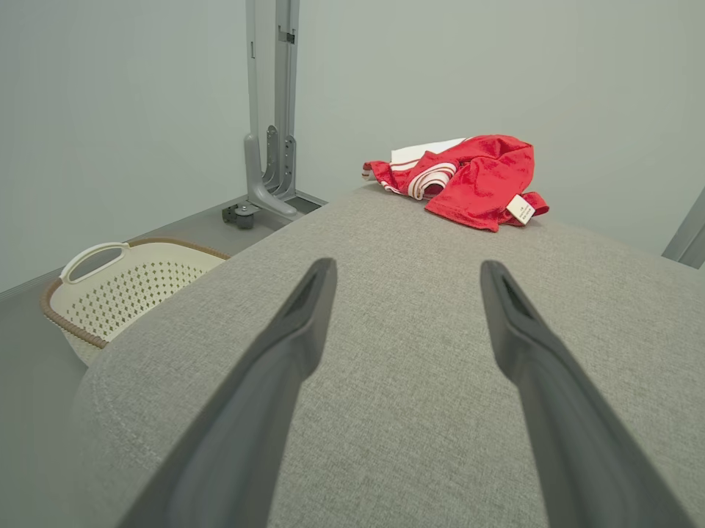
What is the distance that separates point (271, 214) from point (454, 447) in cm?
89.0

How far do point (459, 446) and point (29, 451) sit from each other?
2.012 ft

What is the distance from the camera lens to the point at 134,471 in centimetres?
21.3

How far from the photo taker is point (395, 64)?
789 millimetres

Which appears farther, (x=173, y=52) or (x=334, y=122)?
(x=334, y=122)

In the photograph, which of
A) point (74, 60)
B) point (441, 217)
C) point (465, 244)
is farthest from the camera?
point (74, 60)

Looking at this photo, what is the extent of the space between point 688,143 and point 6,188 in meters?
1.150

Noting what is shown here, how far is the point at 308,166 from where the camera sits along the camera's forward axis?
105.6cm

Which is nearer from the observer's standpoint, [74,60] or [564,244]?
[564,244]

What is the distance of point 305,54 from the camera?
2.957 feet

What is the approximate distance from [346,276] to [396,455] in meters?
0.155

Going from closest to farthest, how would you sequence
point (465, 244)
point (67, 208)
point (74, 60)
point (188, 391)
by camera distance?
point (188, 391), point (465, 244), point (74, 60), point (67, 208)

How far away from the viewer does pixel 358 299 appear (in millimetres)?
296

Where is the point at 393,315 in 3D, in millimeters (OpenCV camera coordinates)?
(33, 41, 283)

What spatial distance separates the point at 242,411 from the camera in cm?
6.6

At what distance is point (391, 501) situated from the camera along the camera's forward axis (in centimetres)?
19.0

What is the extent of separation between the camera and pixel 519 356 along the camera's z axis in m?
0.075

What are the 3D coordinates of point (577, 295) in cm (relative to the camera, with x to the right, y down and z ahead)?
(21.1, 2.9, 31.3)

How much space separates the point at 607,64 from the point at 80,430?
857 millimetres

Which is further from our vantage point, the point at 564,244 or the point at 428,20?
the point at 428,20

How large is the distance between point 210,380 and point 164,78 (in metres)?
0.699

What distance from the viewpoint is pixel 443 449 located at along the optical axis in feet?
0.674

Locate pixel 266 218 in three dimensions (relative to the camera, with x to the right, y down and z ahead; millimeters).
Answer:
(-238, -131, 1034)
